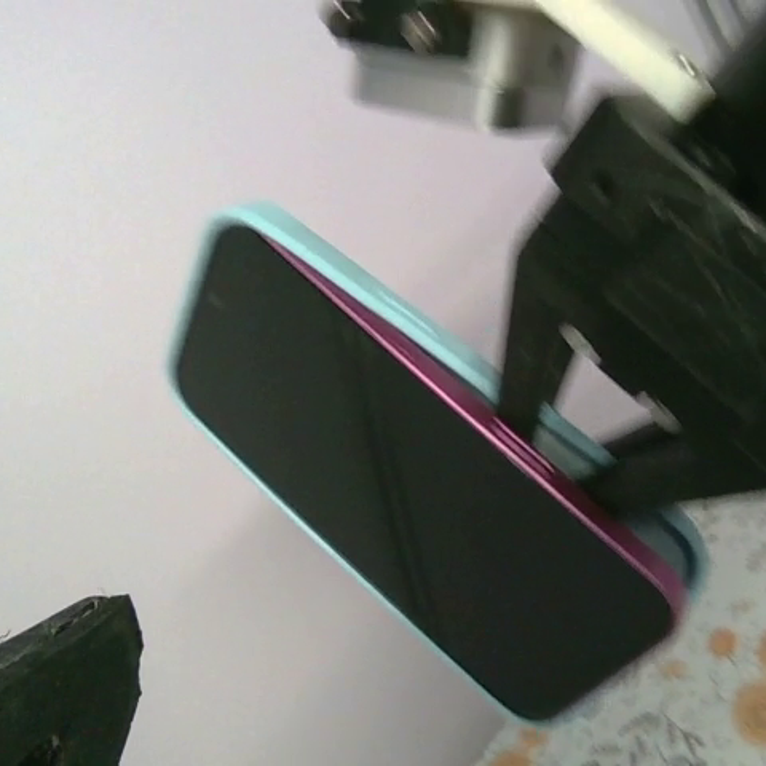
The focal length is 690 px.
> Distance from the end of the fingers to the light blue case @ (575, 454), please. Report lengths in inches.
~2.9 inches
